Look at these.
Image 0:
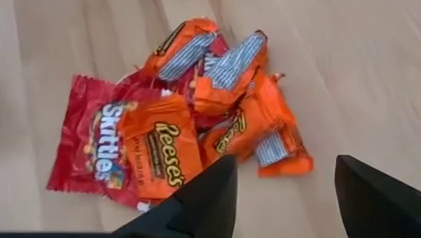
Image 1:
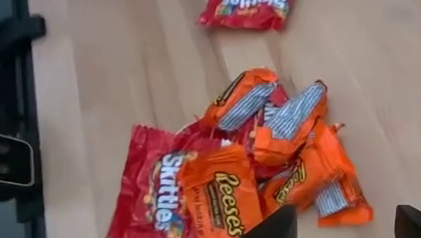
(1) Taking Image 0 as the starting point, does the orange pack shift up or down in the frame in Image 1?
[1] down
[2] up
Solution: 1
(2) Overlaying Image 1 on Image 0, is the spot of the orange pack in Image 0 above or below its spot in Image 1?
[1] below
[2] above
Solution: 2
